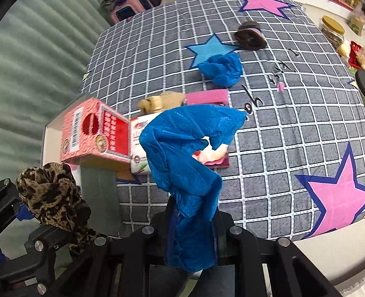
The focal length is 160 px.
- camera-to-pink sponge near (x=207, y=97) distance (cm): 24.3
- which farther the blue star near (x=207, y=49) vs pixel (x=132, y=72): pixel (x=132, y=72)
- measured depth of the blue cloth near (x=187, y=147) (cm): 10.1
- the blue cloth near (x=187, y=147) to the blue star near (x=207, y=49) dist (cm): 32.7
